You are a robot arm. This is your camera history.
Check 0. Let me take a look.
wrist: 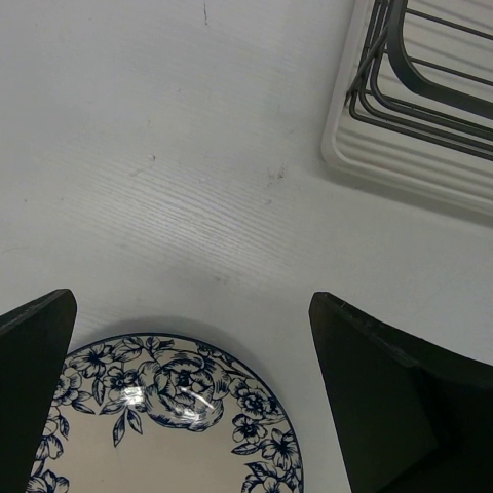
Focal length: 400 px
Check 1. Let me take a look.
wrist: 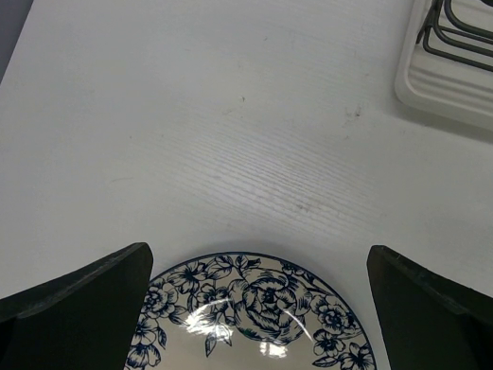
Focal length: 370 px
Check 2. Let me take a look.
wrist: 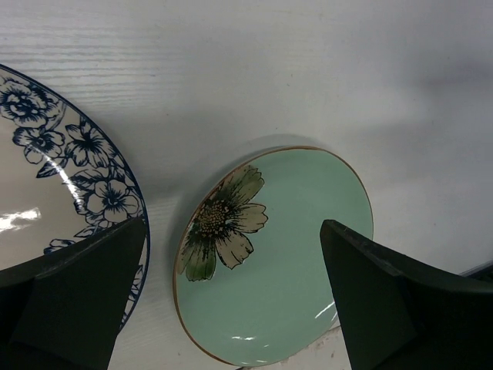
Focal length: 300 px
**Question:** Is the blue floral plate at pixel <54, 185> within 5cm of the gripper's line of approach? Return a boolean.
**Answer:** false

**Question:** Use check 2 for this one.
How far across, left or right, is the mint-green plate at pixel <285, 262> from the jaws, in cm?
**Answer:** right 4.4cm

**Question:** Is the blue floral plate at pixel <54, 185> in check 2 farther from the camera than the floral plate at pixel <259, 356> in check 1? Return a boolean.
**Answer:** false

